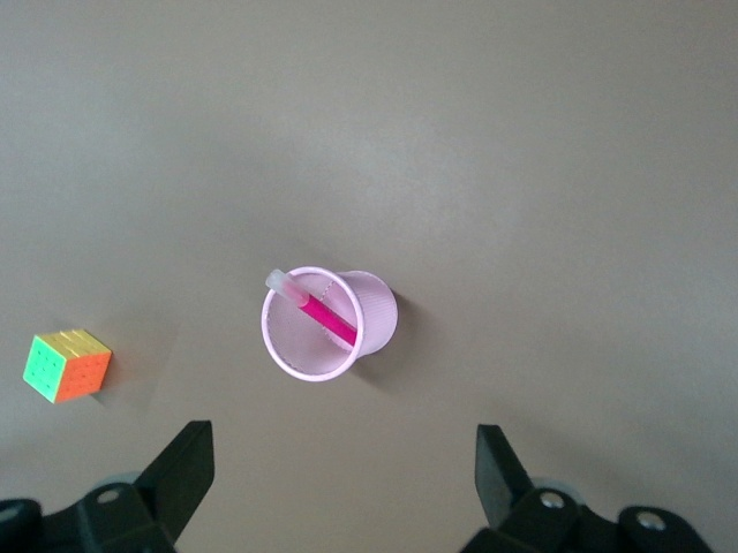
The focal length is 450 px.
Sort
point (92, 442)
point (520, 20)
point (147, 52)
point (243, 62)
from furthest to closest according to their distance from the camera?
point (92, 442) → point (147, 52) → point (243, 62) → point (520, 20)

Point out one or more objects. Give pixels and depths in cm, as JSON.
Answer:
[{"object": "colour cube", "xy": [69, 366], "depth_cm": 51.1}]

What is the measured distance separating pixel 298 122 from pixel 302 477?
36.7 cm

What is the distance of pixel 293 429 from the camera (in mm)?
469

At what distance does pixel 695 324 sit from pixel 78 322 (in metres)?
0.672

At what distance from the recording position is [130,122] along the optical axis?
53.2 centimetres

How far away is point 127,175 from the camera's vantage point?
53.7 centimetres

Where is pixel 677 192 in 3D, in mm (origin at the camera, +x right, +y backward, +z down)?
(234, -340, -68)

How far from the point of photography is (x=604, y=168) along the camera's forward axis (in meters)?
0.357

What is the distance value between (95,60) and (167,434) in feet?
1.537

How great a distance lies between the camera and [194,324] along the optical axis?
51.0 centimetres

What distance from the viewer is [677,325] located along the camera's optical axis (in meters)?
0.343

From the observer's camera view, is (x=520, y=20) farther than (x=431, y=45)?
No

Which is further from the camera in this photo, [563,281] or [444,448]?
[444,448]

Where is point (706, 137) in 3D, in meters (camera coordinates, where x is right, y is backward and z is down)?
(0.250, -0.332, -0.108)

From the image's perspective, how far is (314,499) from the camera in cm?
46.3

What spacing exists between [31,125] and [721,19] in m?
0.760

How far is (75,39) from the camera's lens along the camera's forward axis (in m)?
0.559
